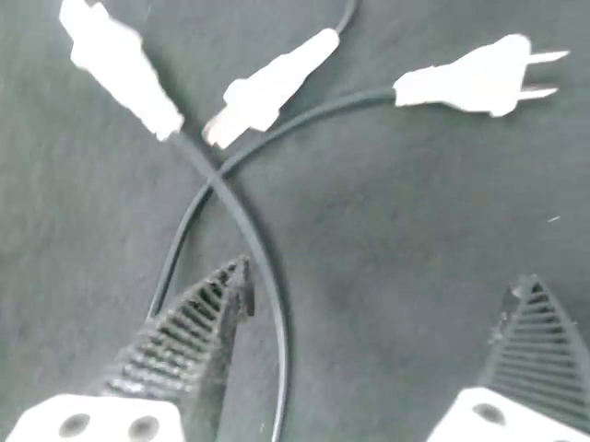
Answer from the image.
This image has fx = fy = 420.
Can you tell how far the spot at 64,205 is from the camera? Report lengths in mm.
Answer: 158 mm
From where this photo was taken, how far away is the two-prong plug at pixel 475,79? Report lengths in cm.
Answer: 15.1 cm
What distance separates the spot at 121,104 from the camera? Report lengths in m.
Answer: 0.161 m
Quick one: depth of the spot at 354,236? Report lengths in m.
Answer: 0.158 m
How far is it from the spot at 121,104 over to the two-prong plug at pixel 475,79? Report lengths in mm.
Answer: 131 mm
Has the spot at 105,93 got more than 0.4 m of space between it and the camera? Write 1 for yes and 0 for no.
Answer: 0
